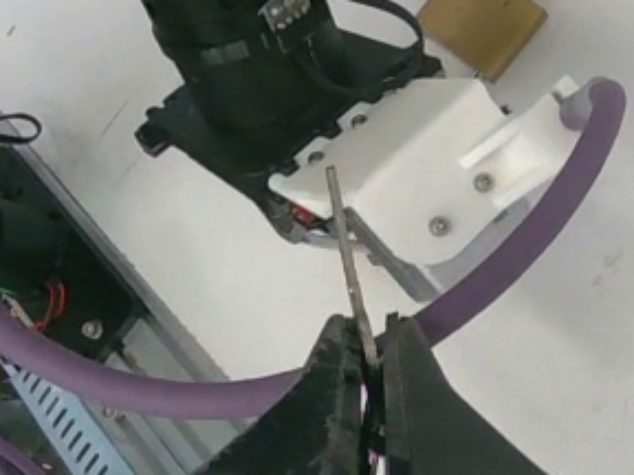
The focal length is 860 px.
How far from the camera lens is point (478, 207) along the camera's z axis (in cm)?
24.5

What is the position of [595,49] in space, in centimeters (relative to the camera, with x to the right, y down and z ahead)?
(15.6, -10.5, 46.7)

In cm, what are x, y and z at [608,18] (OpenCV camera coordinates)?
(16.3, -12.3, 46.7)

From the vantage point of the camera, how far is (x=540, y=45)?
1.585ft

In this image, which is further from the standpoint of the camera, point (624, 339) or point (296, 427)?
point (624, 339)

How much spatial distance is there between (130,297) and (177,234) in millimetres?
53

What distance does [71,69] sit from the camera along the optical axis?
2.186 ft

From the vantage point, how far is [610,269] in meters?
0.438

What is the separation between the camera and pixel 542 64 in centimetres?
48.0

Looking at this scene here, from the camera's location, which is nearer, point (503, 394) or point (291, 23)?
point (291, 23)

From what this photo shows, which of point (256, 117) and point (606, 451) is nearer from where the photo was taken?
point (256, 117)

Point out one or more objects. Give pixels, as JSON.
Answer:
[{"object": "thin silver key", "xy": [346, 249]}]

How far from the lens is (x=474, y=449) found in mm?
87

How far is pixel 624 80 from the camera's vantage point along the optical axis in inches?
17.91

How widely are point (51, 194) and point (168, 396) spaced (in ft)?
1.645

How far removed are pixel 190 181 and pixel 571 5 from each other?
0.271 m

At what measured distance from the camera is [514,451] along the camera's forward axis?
0.280 ft
